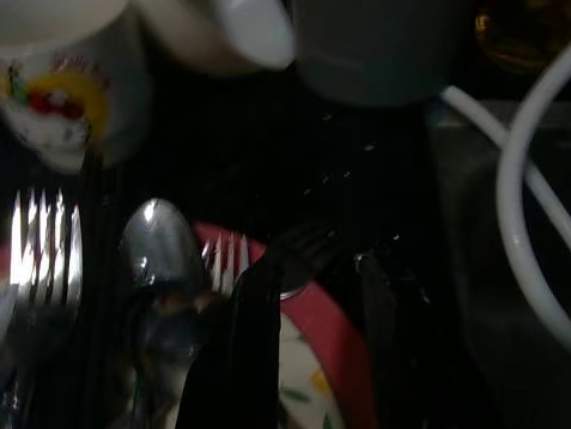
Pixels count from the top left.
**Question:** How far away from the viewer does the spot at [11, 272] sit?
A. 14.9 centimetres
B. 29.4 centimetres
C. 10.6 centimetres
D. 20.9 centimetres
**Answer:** D

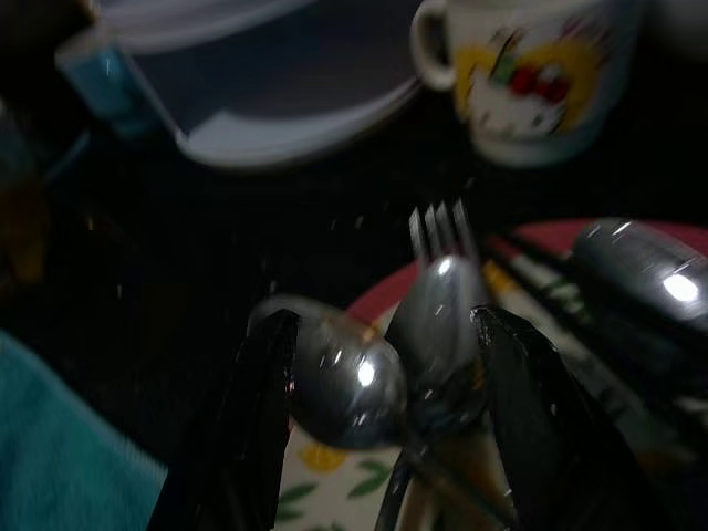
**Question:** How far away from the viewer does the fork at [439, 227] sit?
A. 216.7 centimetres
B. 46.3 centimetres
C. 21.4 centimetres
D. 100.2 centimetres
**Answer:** C

